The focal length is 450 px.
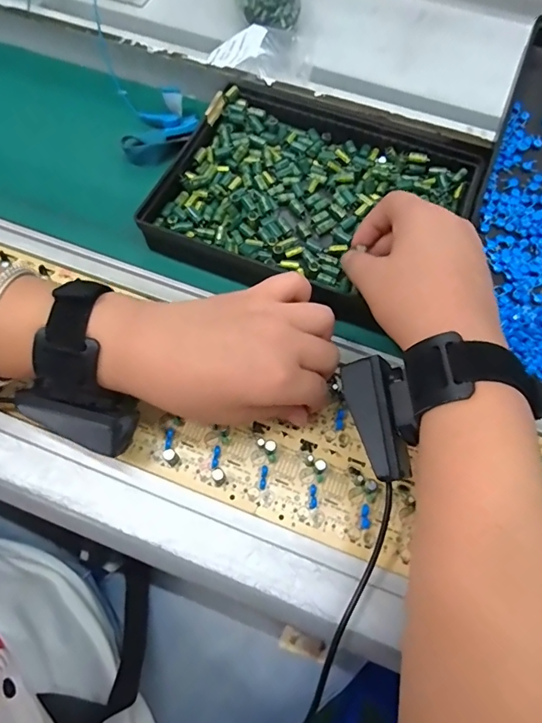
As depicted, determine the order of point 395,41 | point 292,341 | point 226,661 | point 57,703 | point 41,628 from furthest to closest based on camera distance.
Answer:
point 395,41
point 226,661
point 41,628
point 57,703
point 292,341

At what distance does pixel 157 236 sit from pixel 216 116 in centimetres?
13.0

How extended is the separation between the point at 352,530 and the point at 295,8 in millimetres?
678

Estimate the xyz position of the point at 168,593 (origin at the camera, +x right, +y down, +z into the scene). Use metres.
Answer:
(-0.093, 0.212, 0.413)

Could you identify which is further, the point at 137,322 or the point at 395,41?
the point at 395,41

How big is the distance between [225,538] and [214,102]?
0.341 meters

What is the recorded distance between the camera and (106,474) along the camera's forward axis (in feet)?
0.968

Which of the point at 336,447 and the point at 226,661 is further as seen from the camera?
the point at 226,661

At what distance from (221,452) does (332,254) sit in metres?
0.171

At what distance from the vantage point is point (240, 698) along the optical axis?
0.368 m

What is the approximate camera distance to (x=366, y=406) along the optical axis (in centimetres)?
25.6

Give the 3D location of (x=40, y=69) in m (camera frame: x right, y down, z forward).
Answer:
(-0.227, -0.288, 0.446)

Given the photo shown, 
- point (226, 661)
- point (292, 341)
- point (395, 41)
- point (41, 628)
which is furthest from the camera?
point (395, 41)

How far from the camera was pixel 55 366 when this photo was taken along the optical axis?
24.5 cm

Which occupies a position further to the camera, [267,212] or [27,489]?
[267,212]

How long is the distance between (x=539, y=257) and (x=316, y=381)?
7.90 inches

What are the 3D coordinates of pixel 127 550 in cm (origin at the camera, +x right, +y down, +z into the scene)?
(-8.8, 11.5, 27.6)

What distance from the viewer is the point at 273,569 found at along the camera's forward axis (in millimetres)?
271

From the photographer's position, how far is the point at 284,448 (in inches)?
12.31

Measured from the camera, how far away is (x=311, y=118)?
386 millimetres

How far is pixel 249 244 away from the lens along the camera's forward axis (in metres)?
0.350

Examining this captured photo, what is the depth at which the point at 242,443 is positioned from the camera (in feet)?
1.031

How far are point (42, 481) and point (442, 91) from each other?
727 mm
